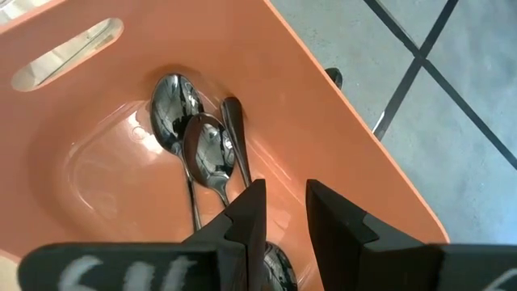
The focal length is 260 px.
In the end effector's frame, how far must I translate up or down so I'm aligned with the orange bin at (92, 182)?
down by 4.1 cm
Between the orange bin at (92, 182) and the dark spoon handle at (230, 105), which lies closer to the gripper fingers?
dark spoon handle
